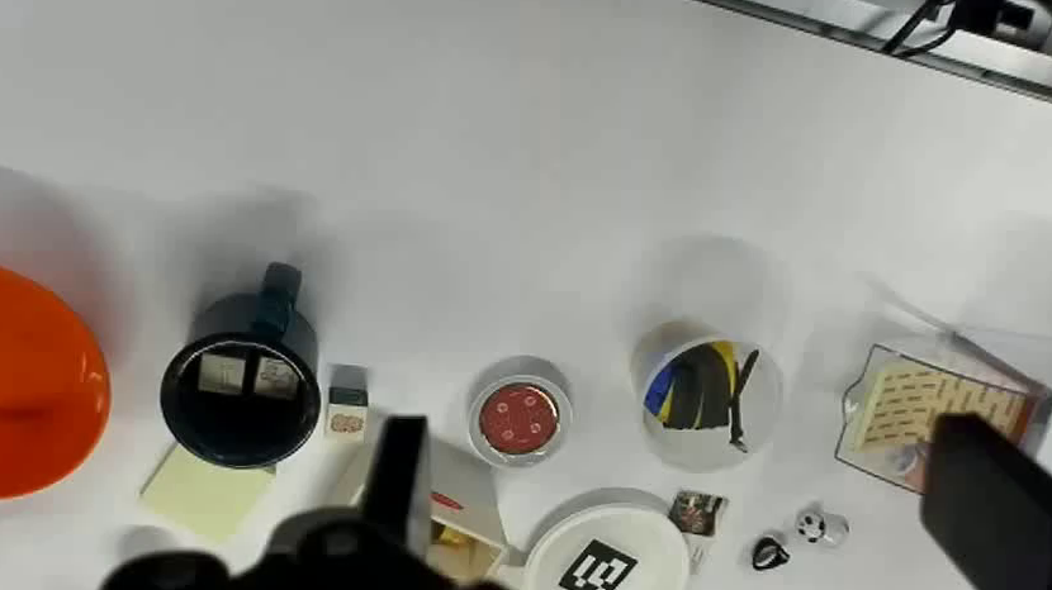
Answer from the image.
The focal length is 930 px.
Q: If the dark mug were turned to face toward the white lid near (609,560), which way would it face in the image, right or left?
[1] left
[2] right
A: [2] right
Q: If the aim is to nudge the dark mug so it ends up nearer the red disc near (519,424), should the gripper contact the dark mug on its left or right side from the camera's perspective?
[1] left
[2] right
A: [1] left
Q: Measuring distance in pixels from the image's bottom edge, which of the dark mug or the white lid is closer?
[1] the white lid
[2] the dark mug
A: [1] the white lid
